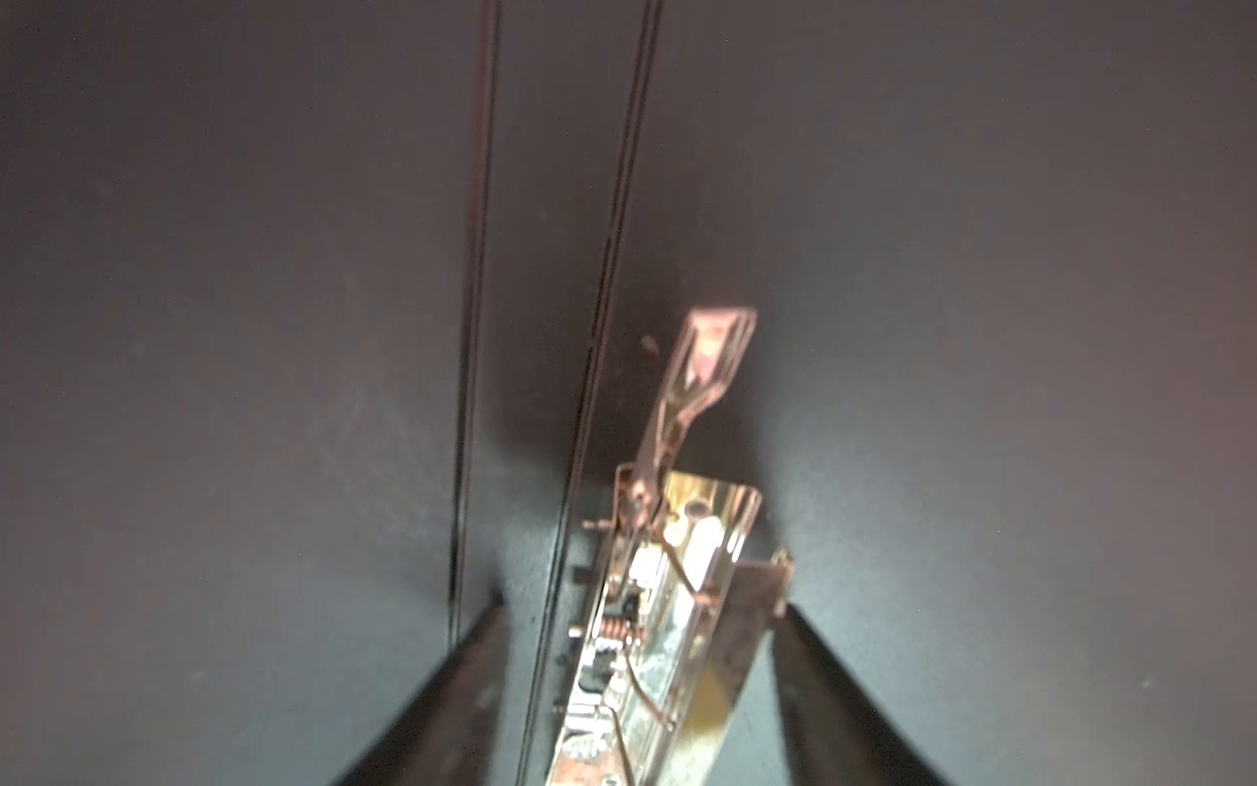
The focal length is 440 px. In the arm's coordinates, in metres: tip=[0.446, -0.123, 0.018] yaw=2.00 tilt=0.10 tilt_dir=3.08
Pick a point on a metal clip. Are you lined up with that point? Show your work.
Metal clip: at (683, 610)
Going straight down, the gripper lands at: (628, 641)
Gap right in the image ≈ 0.011 m
Gap up in the image ≈ 0.016 m
Image right, in the arm's axes = (cos(yaw), sin(yaw)) = (cos(2.00), sin(2.00)) = (-0.416, 0.909)
Image up, in the arm's axes = (-sin(yaw), cos(yaw)) = (-0.909, -0.416)
Move = gap right × image right + gap up × image up = 0.011 × (-0.416, 0.909) + 0.016 × (-0.909, -0.416) = (-0.019, 0.003) m
New position = tip + move = (0.446, -0.123) + (-0.019, 0.003) = (0.427, -0.120) m
Length of the move = √((-0.019)² + 0.003²) = 0.019 m
Lined up (within 0.02 m)? 0.019 < 0.02, so yes
